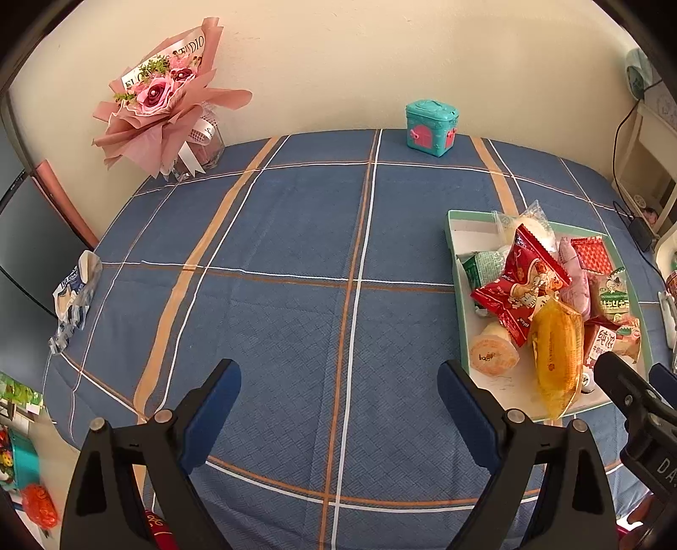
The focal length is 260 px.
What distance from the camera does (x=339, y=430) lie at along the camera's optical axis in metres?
0.197

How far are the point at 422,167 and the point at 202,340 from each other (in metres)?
0.399

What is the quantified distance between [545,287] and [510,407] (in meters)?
0.111

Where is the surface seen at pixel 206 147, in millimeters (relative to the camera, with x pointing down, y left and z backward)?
(-313, 285, -453)

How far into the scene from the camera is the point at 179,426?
0.061 metres

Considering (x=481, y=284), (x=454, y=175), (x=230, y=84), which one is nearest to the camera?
(x=481, y=284)

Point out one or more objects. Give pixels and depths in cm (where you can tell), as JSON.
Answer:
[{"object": "red packet", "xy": [523, 284], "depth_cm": 17.5}, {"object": "bouquet", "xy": [165, 102], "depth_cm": 27.7}, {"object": "teal box", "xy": [431, 127], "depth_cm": 34.7}, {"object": "yellow packet", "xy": [554, 355], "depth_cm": 15.2}, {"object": "tray", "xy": [457, 270], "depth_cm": 23.1}, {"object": "crumpled wrapper", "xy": [74, 296]}]

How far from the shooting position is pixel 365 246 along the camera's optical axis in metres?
0.298

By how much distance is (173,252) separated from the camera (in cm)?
34.7

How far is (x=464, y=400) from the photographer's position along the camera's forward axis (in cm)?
8.0

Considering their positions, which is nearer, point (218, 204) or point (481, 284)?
point (481, 284)

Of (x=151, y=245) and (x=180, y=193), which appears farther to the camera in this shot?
(x=180, y=193)

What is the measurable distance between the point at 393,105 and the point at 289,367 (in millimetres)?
543

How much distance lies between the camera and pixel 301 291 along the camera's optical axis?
277 mm

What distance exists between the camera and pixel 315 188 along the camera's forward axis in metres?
0.370

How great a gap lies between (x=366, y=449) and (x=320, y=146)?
488mm

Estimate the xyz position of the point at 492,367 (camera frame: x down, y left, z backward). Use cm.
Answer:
(6.6, -13.5, -19.0)

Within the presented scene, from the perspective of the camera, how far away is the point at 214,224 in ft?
1.193
